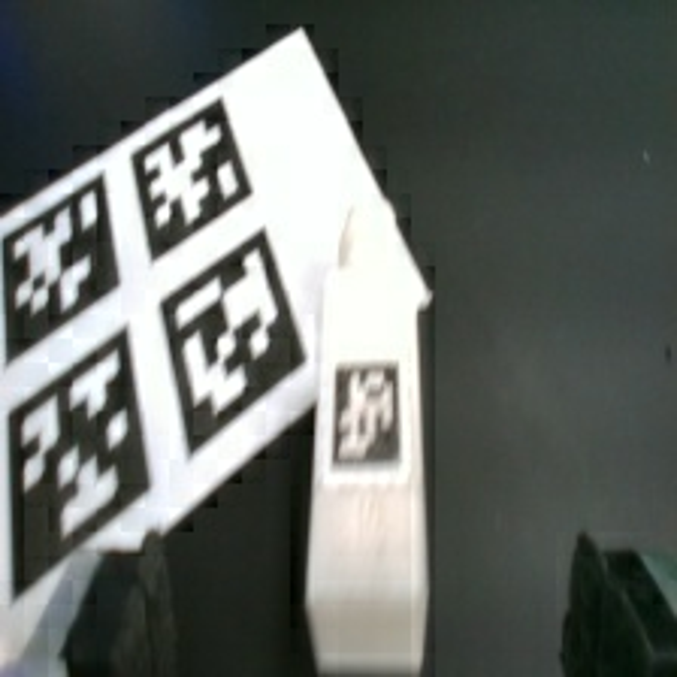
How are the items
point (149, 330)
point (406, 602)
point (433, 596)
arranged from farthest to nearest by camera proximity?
point (149, 330) > point (433, 596) > point (406, 602)

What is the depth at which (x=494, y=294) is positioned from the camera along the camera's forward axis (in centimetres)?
19.1

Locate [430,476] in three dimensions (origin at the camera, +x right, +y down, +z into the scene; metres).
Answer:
(0.030, 0.028, 0.166)

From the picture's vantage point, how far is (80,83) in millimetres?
263

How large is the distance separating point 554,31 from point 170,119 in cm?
19.9

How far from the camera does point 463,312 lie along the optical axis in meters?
0.19

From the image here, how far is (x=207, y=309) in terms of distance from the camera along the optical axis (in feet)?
0.65

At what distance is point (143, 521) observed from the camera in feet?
0.55

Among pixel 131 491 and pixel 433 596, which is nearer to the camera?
pixel 433 596

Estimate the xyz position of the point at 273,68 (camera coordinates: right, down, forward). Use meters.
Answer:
(-0.037, -0.079, 0.254)

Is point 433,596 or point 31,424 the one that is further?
point 31,424

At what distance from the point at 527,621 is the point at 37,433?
0.18 meters

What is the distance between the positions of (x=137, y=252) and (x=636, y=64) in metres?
0.24

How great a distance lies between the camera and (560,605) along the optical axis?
0.15 meters

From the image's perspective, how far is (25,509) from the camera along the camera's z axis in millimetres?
173

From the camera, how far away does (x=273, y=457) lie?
0.17m

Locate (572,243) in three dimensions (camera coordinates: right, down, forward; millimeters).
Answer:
(95, -21, 198)

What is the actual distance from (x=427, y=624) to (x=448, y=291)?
7.7 cm

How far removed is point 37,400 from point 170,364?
5.3 centimetres

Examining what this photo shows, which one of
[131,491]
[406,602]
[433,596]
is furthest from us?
[131,491]

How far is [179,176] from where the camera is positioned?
0.23 metres

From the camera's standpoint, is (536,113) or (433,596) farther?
(536,113)

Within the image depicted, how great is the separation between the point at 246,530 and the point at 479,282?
0.347 ft
